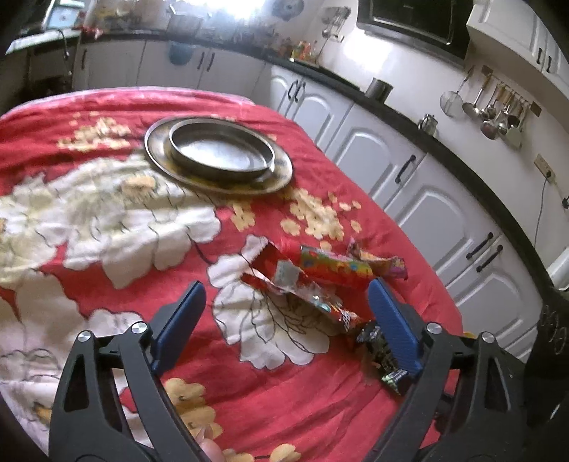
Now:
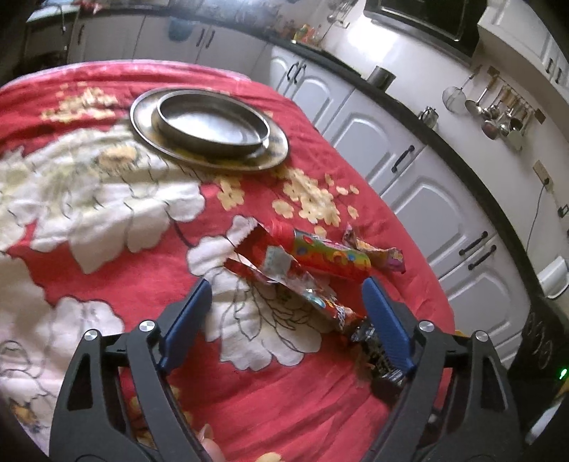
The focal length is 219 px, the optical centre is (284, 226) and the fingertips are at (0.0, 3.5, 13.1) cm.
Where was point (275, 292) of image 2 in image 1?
[286, 301]
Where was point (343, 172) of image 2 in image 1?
[345, 189]
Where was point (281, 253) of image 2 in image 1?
[289, 266]
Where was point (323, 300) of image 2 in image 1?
[328, 306]
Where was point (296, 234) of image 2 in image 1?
[302, 249]
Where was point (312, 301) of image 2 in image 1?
[319, 307]
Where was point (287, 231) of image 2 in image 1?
[294, 247]
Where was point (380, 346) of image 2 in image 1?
[384, 346]
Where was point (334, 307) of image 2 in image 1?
[339, 311]
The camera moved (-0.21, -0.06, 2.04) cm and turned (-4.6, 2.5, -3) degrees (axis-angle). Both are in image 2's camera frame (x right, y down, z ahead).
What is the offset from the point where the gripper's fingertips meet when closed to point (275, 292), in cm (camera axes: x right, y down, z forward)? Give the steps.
Match in image 1: (286, 301)
Lens distortion: too large to triangulate
Depth by eye: about 14.0 cm
Right of the camera: about -0.6 cm
Down from the camera: about 4.4 cm
Offset = (right, down, depth) - fingertips = (-0.6, 4.4, 14.0) - (0.0, 3.5, 13.1) = (-0.6, 0.9, 0.9) cm
Is that point where the fingertips would close? maybe
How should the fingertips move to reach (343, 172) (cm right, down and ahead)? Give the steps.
Match in image 1: (345, 189)
Lens distortion: small
Without the rotation = (345, 189) rotated by (4.6, -2.5, 3) degrees = (338, 174)
Disparity in x = 338 - 343 = -5 px, too small to triangulate
Depth by eye: about 29.6 cm
Right of the camera: about 8.3 cm
Down from the camera: about -7.6 cm
Offset = (right, down, depth) - fingertips = (8.3, -7.6, 29.6) - (0.0, 3.5, 13.1) = (8.3, -11.1, 16.5) cm
Is that point where the fingertips would close? no
